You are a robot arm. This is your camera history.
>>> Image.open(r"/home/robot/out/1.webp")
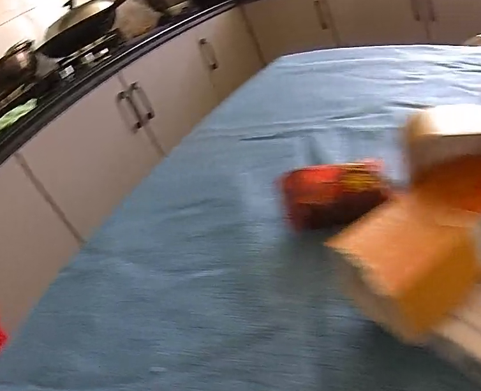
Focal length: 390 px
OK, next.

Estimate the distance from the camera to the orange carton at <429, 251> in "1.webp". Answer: The camera is 13.7 centimetres from the orange carton at <429, 251> in "1.webp".
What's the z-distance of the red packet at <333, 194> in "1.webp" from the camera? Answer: The depth is 21.6 centimetres.
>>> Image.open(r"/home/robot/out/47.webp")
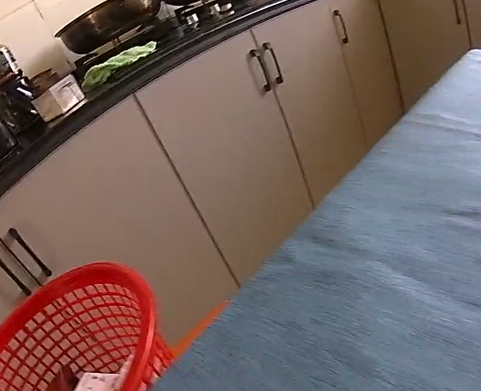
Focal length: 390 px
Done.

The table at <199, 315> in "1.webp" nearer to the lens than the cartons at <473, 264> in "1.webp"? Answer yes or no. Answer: no
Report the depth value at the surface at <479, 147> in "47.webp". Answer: Maybe 26.3 centimetres.
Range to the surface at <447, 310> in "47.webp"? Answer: 16.2 centimetres.
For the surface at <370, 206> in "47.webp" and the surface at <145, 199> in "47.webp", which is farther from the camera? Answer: The surface at <145, 199> in "47.webp" is further.
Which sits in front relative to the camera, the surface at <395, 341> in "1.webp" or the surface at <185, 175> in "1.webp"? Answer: Should be the surface at <395, 341> in "1.webp".
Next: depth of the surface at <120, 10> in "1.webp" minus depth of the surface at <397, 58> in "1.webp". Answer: 108.0 centimetres behind.
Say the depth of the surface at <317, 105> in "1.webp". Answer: The camera is 38.7 centimetres from the surface at <317, 105> in "1.webp".
